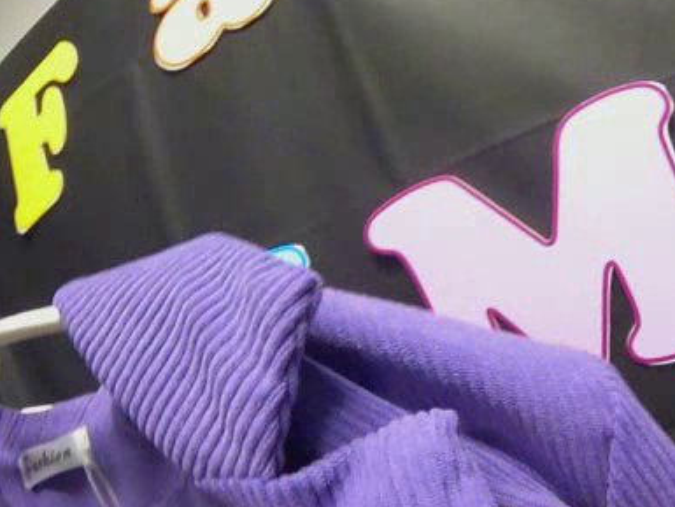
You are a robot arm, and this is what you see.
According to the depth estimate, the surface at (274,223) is 659 millimeters from the camera.
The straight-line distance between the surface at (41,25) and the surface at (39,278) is 559 millimeters.
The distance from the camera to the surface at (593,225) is 482 millimeters.
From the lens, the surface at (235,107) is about 689 millimeters away.
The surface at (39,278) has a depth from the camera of 882 millimeters.
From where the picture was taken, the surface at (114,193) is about 787 millimeters away.
